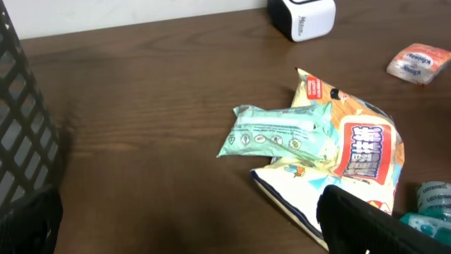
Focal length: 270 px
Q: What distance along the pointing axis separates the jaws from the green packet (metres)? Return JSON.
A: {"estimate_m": 0.172}
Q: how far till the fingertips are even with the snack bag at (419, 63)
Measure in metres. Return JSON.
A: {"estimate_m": 0.287}
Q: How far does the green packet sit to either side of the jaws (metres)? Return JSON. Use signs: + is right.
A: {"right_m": 0.106}
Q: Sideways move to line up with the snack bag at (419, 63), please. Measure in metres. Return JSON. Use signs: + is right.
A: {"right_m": 0.320}
